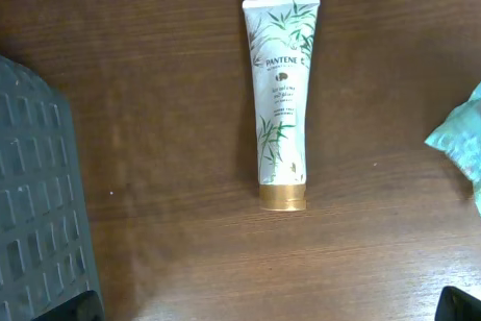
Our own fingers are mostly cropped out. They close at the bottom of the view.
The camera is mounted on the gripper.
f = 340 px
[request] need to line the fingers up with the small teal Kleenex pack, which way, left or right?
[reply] right
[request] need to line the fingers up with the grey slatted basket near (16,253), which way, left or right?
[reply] left
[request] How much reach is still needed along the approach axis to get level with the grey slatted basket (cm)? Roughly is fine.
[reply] 13
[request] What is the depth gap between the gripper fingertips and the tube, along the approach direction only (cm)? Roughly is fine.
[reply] 30
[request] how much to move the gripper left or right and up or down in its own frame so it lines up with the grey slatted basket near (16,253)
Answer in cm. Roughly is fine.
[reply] left by 19, down by 8
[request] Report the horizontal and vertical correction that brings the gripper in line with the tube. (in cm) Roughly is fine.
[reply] right by 1, up by 8
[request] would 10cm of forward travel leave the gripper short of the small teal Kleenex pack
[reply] Yep
